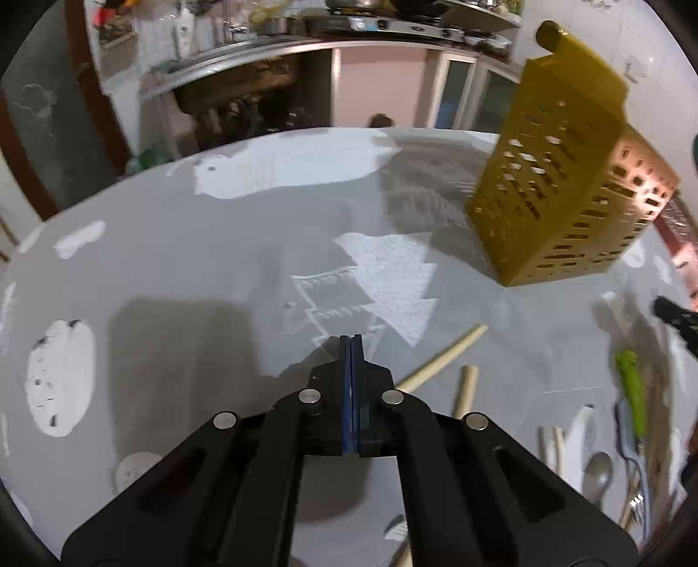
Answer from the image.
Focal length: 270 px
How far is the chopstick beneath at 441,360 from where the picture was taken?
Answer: approximately 5.0 inches
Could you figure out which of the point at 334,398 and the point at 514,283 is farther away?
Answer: the point at 514,283
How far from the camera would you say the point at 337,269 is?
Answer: approximately 6.0 inches
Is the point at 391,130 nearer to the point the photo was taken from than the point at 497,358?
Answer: no
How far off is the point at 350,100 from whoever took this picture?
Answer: approximately 35.0 inches
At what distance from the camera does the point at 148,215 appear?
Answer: approximately 6.6 inches
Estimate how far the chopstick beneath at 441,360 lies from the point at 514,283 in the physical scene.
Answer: approximately 3.0 inches
